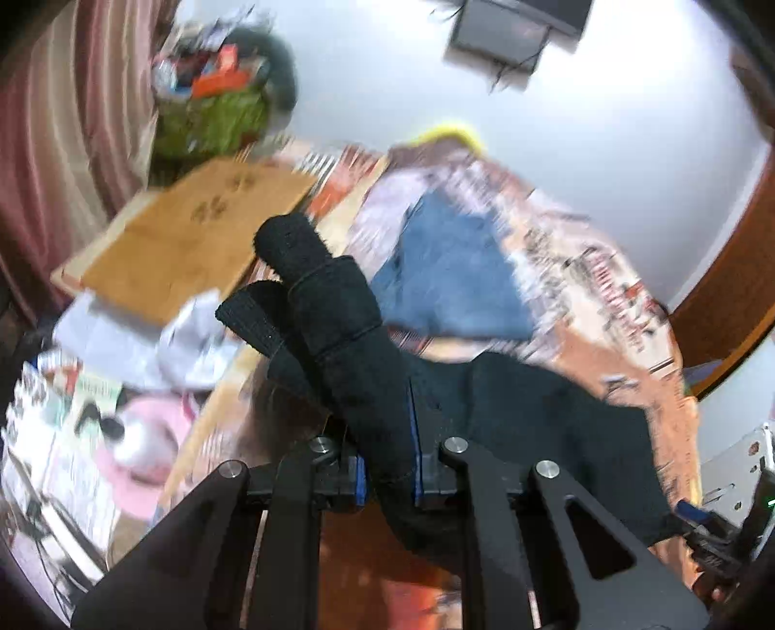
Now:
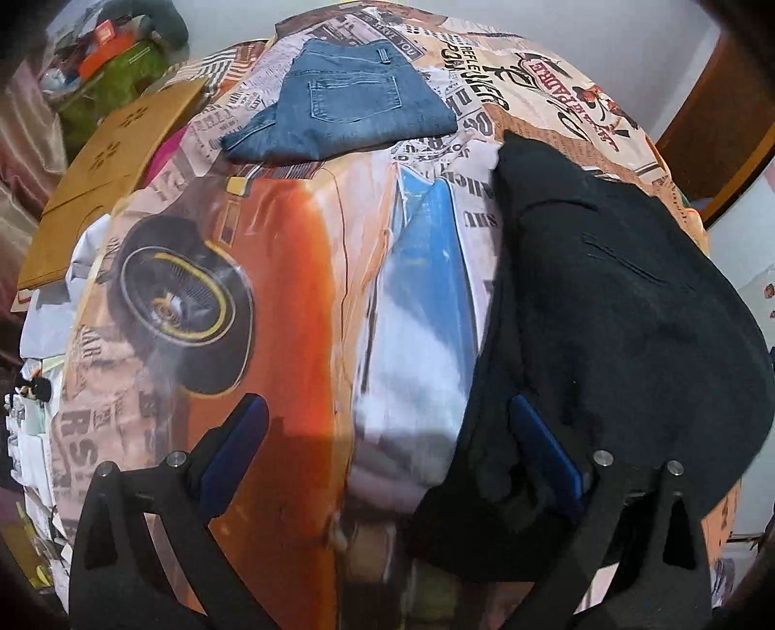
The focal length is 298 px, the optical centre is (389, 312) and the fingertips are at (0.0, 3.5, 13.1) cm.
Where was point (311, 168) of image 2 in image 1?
[419, 343]
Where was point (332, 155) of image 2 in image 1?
[437, 335]
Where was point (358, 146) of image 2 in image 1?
[459, 335]
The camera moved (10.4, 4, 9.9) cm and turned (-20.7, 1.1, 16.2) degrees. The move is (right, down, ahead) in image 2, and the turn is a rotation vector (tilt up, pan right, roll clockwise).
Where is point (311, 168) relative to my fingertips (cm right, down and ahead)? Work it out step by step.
In image 1: (419, 343)
Lens distortion: too large to triangulate
Depth ≈ 27.6 cm
Right of the camera ≈ -8.1 cm
Down from the camera ≈ -14.9 cm
Offset = (right, down, depth) − fingertips = (-8.1, -14.9, 27.6) − (0.0, 3.5, 13.1) = (-8.1, -18.4, 14.5) cm
Would the fingertips close on that exact spot? no
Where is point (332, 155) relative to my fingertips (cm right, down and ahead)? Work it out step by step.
In image 1: (437, 335)
Lens distortion: too large to triangulate
Depth ≈ 27.9 cm
Right of the camera ≈ -6.0 cm
Down from the camera ≈ -16.5 cm
Offset = (right, down, depth) − fingertips = (-6.0, -16.5, 27.9) − (0.0, 3.5, 13.1) = (-6.0, -20.0, 14.8) cm
Would the fingertips close on that exact spot? no
